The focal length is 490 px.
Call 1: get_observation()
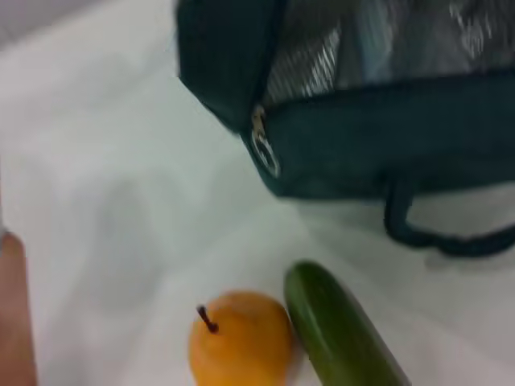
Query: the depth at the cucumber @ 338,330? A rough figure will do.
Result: 325 mm.
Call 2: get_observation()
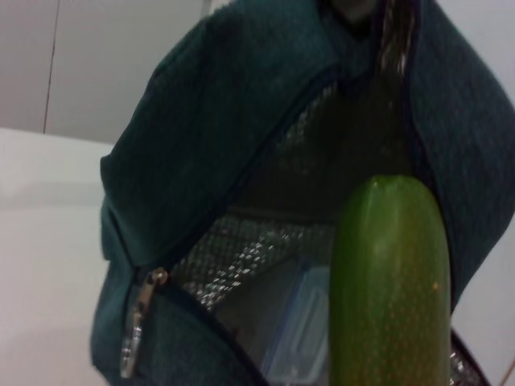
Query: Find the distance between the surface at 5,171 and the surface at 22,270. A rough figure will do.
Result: 202 mm.
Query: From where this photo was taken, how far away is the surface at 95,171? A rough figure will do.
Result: 650 mm.
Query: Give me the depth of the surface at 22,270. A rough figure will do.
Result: 416 mm.
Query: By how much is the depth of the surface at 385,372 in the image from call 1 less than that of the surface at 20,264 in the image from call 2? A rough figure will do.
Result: 110 mm.
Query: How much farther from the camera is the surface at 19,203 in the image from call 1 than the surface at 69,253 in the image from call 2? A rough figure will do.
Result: 75 mm.
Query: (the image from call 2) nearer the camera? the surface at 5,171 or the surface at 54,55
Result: The surface at 5,171.
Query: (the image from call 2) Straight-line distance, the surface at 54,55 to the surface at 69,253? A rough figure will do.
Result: 887 mm.
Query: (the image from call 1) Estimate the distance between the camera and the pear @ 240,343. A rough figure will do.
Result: 307 mm.
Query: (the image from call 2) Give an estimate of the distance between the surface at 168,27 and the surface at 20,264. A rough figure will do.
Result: 905 mm.
